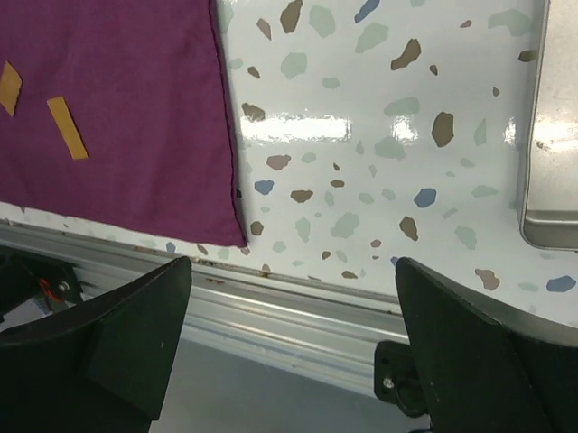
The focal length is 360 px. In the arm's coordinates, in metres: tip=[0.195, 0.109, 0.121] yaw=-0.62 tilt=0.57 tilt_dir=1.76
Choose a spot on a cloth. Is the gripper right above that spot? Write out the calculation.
Cloth: at (135, 68)
Going straight down, the gripper lands at: (365, 175)
Offset right in the image ≈ -0.185 m
Offset up in the image ≈ 0.062 m
Image right, in the arm's axes = (cos(yaw), sin(yaw)) = (cos(-0.62), sin(-0.62)) = (0.814, -0.581)
Image up, in the arm's axes = (-sin(yaw), cos(yaw)) = (0.581, 0.814)
Move = offset right * image right + offset up * image up = -0.185 * (0.814, -0.581) + 0.062 * (0.581, 0.814) = (-0.115, 0.158) m
Goal = tip + move = (0.195, 0.109) + (-0.115, 0.158) = (0.080, 0.267) m
Distance to move = sqrt((-0.115)^2 + 0.158^2) = 0.195 m
Lined up (within 0.02 m)? 0.195 >= 0.02, so no
